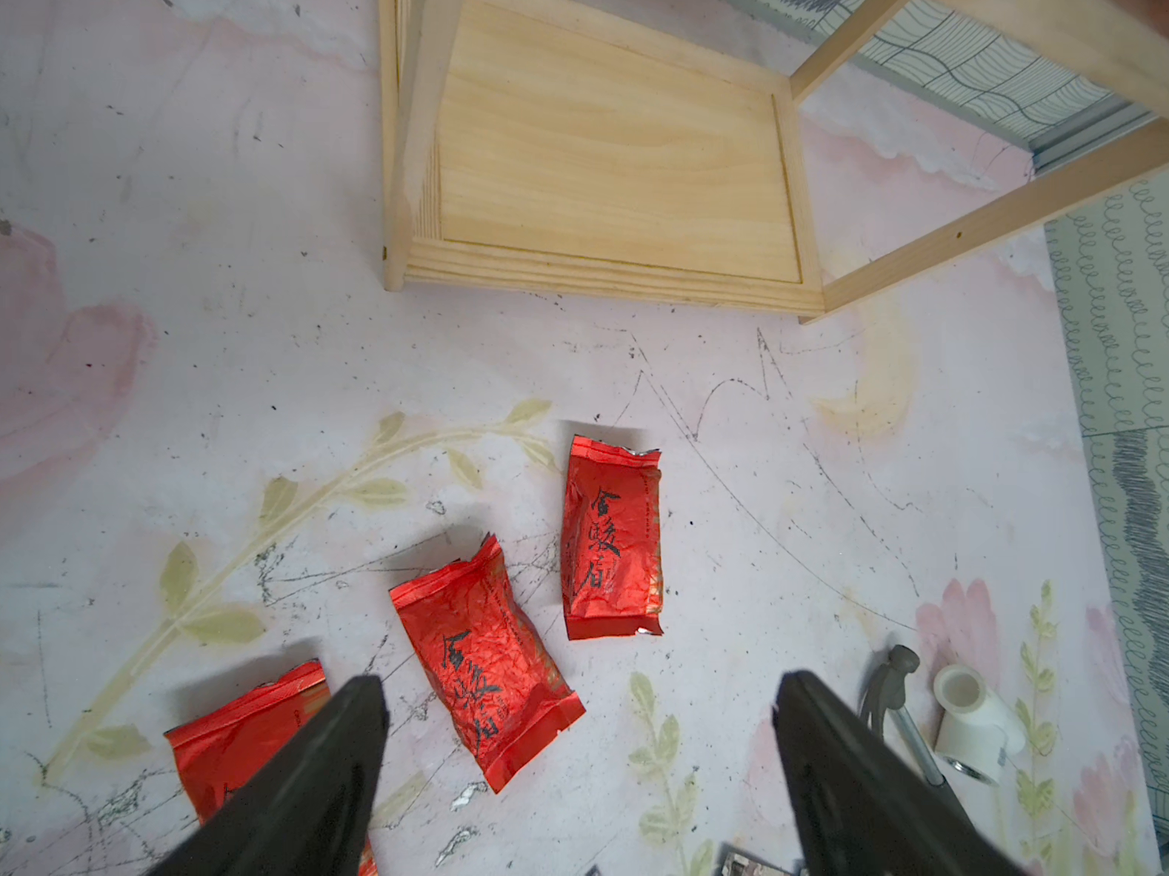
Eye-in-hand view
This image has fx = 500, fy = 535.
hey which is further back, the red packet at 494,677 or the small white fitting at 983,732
The small white fitting
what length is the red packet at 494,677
9.3cm
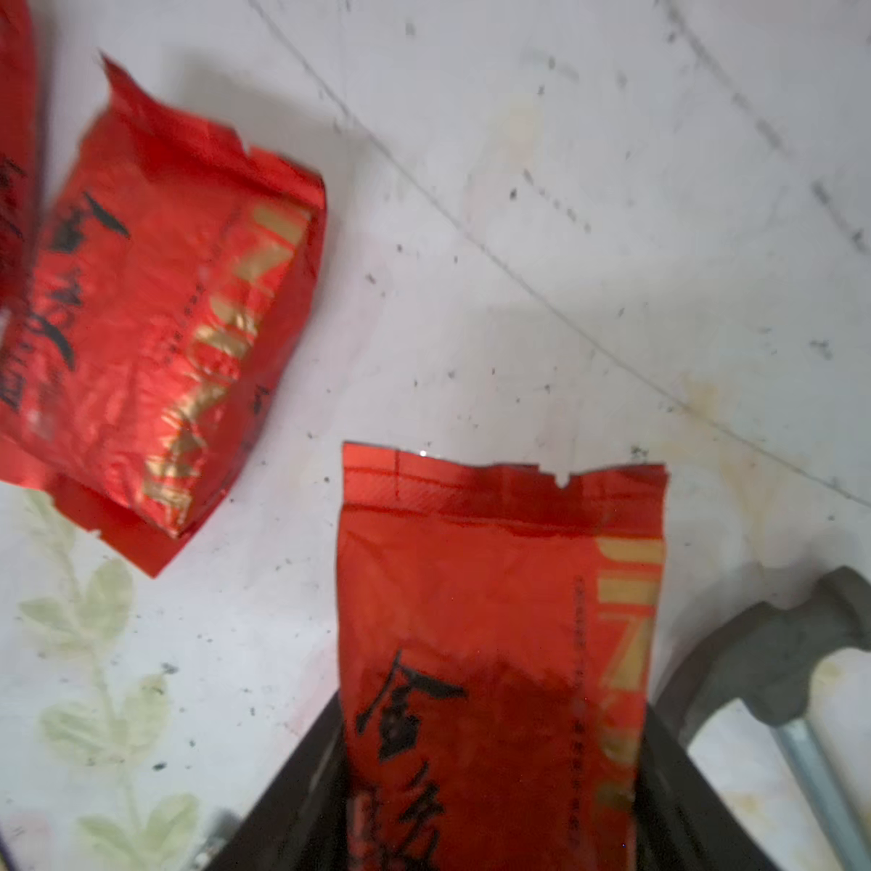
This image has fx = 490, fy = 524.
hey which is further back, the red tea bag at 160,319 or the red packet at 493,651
The red tea bag
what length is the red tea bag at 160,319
9.1cm
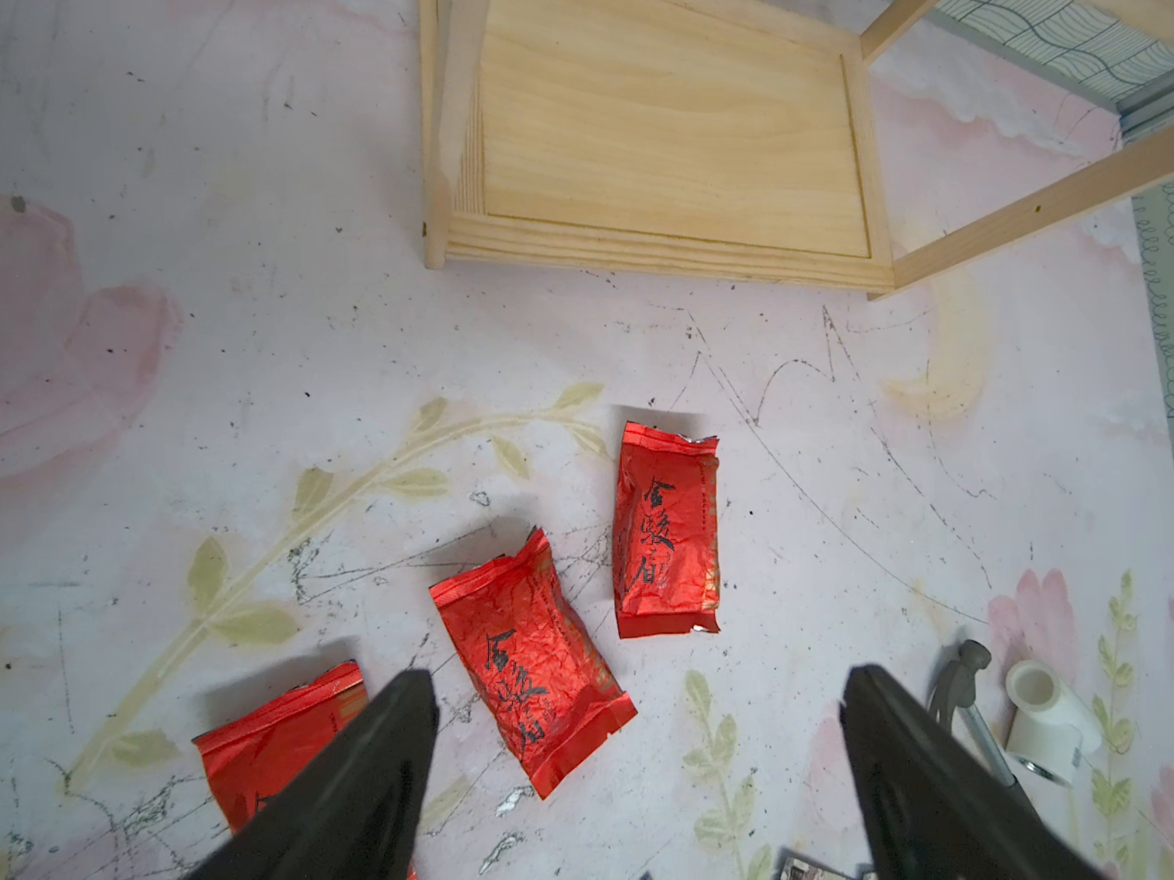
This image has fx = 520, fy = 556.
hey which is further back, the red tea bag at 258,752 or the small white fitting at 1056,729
The small white fitting
